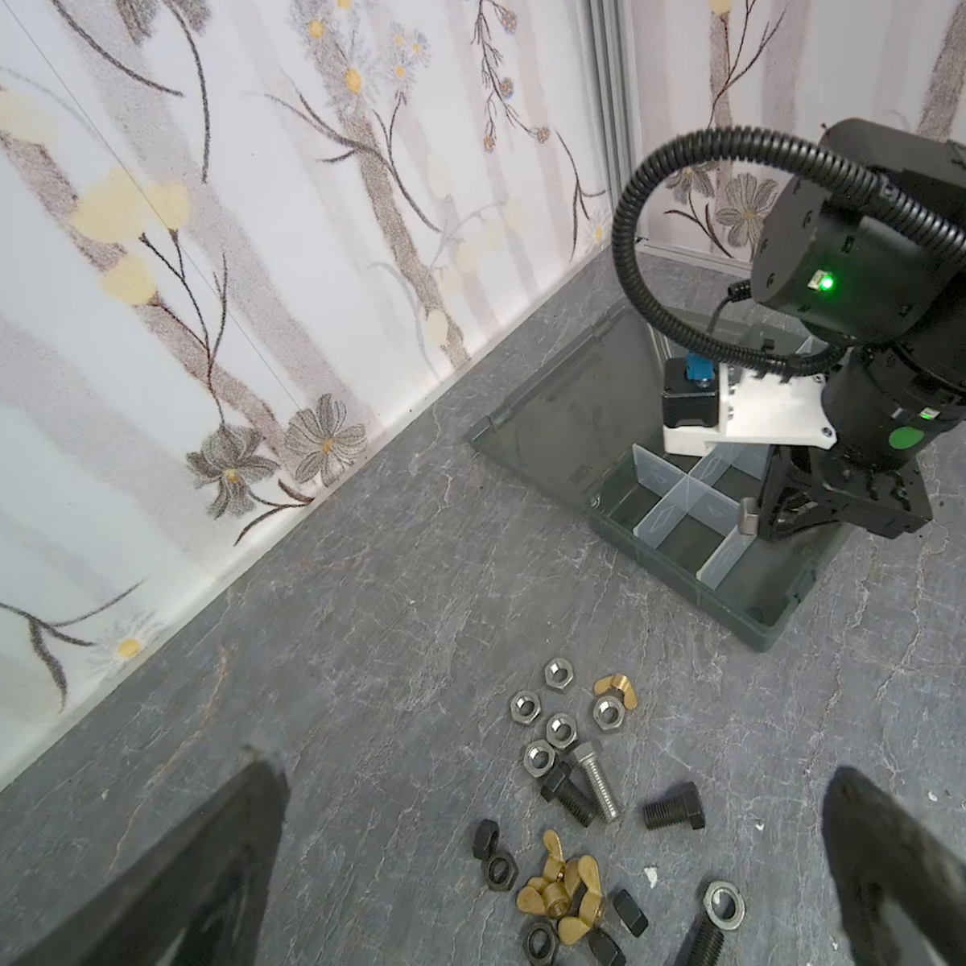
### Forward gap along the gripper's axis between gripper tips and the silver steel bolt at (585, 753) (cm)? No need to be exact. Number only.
21

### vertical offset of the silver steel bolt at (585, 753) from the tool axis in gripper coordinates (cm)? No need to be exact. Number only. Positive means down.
27

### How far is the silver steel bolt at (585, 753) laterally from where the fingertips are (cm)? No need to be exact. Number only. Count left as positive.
-3

